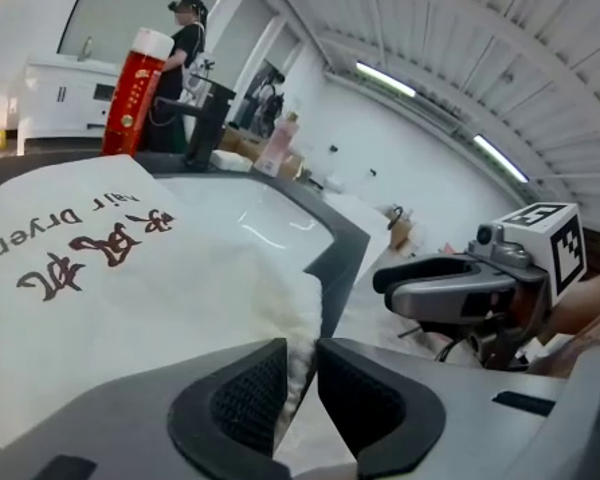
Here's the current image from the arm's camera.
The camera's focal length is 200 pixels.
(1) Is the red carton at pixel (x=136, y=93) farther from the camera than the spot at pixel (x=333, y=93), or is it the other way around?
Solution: the spot at pixel (x=333, y=93)
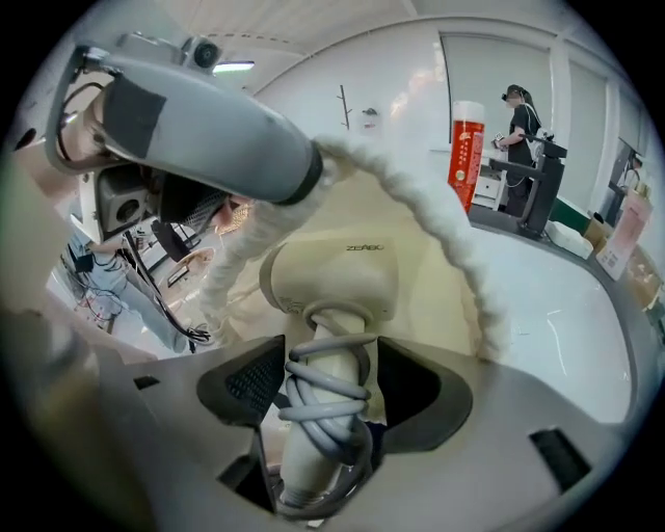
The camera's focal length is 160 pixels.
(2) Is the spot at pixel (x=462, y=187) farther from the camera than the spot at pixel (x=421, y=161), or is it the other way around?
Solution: the spot at pixel (x=421, y=161)
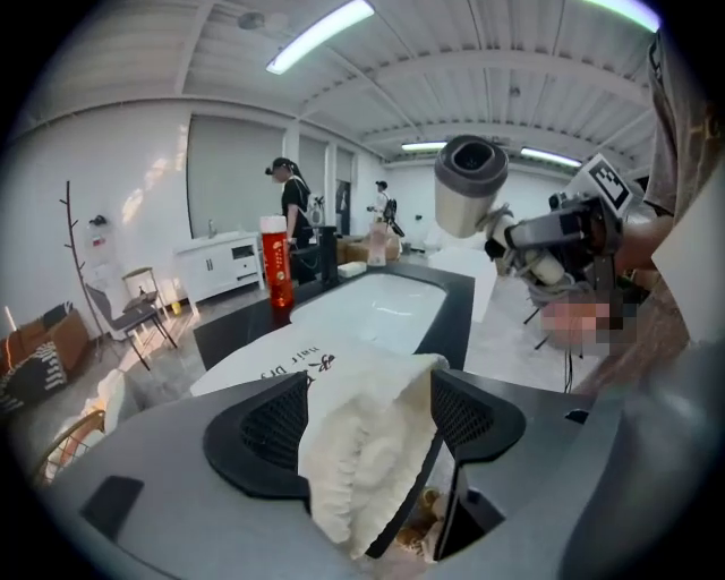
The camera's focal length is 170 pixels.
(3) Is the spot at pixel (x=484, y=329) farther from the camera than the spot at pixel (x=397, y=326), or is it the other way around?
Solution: the spot at pixel (x=484, y=329)
